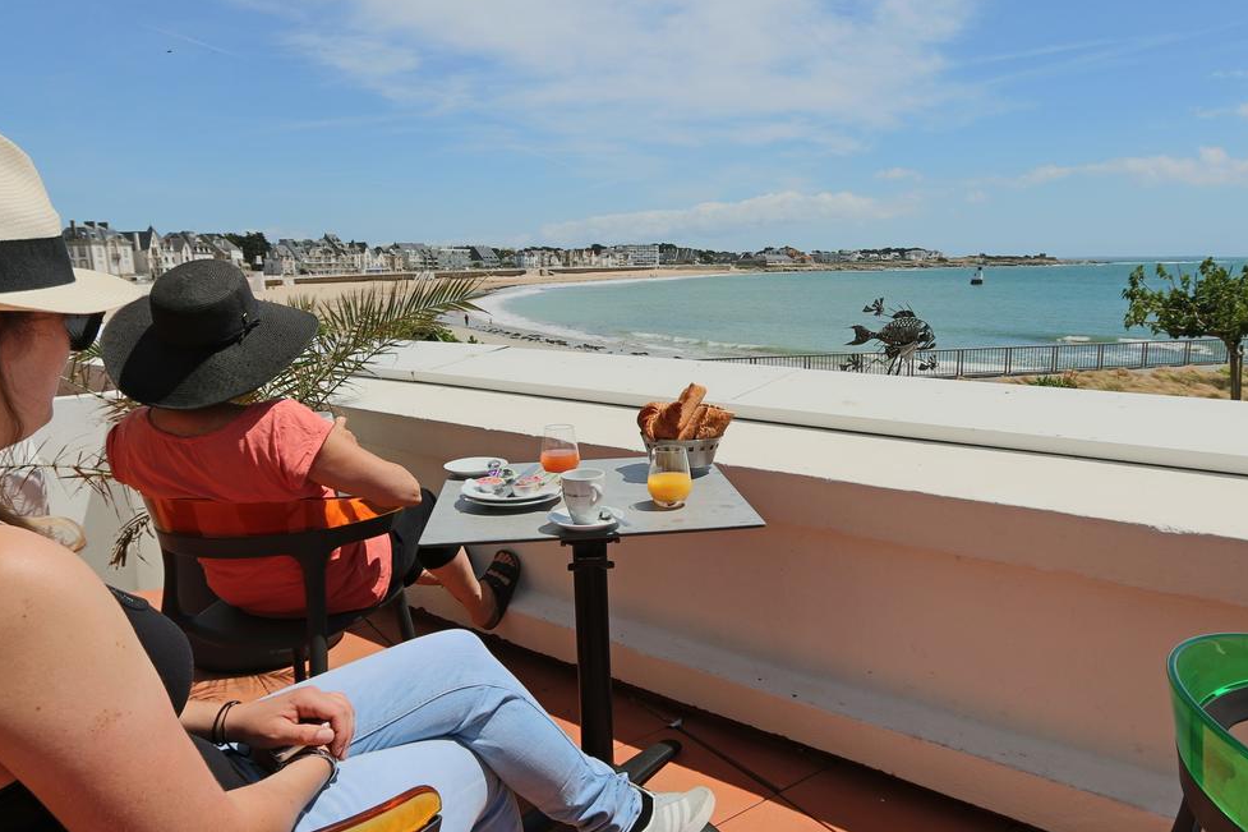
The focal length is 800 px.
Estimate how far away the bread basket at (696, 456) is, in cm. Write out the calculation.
Opposite edges: (645, 448), (718, 448)
Physical size: about 20.2 cm
Size in the image = 718 - 645 = 73 px
Depth = focal length * physical size / size in the image = 800 * 20.2 / 73 = 221.4 cm
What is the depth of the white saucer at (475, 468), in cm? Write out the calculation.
Opposite edges: (443, 469), (508, 463)
Physical size: about 19.2 cm
Size in the image = sqrt((508 - 443)^2 + (469 - 463)^2) = 65 px
Depth = focal length * physical size / size in the image = 800 * 19.2 / 65 = 236.3 cm
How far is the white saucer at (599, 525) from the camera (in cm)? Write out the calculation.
Opposite edges: (547, 519), (621, 522)
Physical size: about 16.9 cm
Size in the image = sqrt((621 - 547)^2 + (522 - 519)^2) = 74 px
Depth = focal length * physical size / size in the image = 800 * 16.9 / 74 = 182.7 cm
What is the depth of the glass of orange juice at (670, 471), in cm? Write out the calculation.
Opposite edges: (670, 442), (670, 508)
Physical size: about 16.0 cm
Size in the image = 508 - 442 = 66 px
Depth = focal length * physical size / size in the image = 800 * 16.0 / 66 = 193.9 cm
